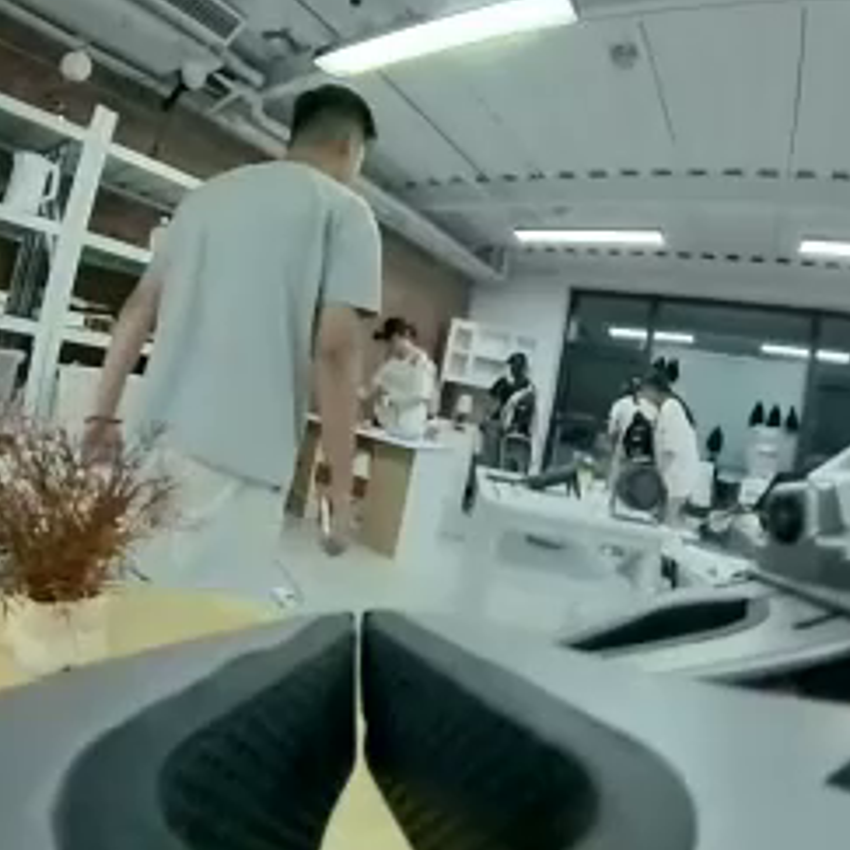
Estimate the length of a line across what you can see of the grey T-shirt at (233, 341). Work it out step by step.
Actual span: about 57.0 cm
Edge pixels: (179, 448), (321, 171)
Apparent span = sqrt((321 - 179)^2 + (448 - 171)^2) = 311 px
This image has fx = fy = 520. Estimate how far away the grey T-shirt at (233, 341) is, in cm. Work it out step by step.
Depth = focal length * actual span / apparent span = 520 * 57.0 / 311 = 95.3 cm
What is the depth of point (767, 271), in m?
4.256
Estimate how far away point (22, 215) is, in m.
1.884
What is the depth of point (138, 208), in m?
2.924
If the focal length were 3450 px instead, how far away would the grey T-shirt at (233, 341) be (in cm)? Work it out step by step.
Depth = focal length * actual span / apparent span = 3450 * 57.0 / 311 = 632.3 cm
